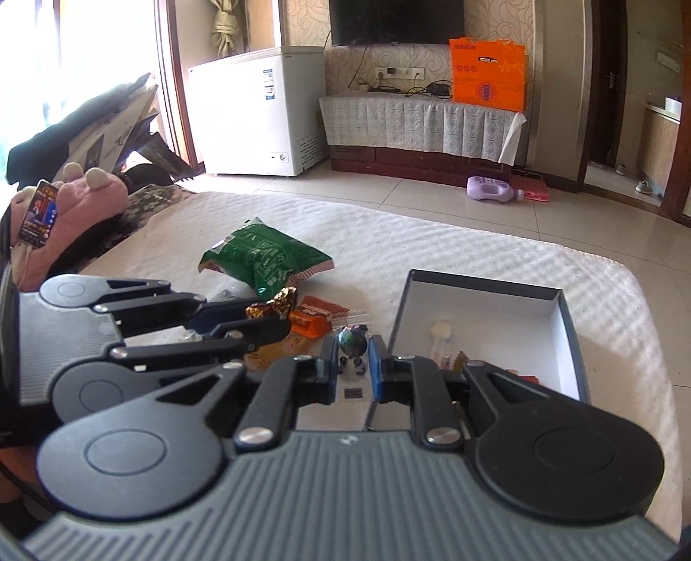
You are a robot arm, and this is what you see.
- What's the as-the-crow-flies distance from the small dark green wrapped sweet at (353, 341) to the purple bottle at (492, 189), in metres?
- 1.717 metres
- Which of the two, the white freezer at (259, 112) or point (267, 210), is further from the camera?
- the white freezer at (259, 112)
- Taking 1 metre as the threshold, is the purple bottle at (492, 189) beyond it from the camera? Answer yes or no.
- yes
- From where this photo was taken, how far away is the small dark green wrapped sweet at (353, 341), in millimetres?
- 128 millimetres
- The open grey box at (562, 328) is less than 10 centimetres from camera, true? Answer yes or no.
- no
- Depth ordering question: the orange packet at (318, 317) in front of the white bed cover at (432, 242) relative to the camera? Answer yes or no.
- yes
